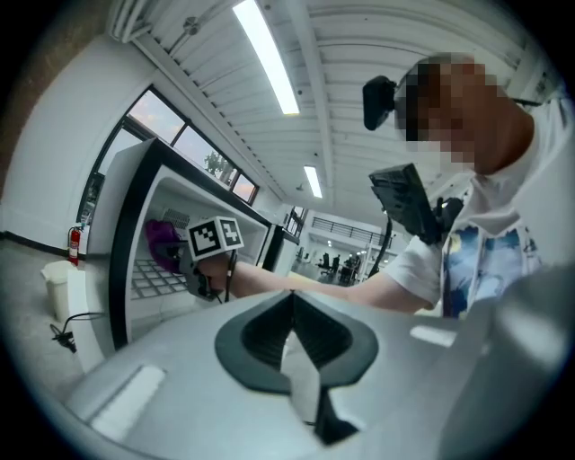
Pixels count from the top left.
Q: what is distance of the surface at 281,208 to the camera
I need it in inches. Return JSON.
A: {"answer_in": 178.2}
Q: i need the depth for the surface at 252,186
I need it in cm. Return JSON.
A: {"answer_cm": 370.5}
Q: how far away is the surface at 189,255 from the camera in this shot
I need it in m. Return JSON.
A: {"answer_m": 0.210}
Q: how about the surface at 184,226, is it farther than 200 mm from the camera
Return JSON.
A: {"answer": true}
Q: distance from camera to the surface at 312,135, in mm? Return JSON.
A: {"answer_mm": 1767}
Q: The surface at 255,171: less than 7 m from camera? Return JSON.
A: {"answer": true}
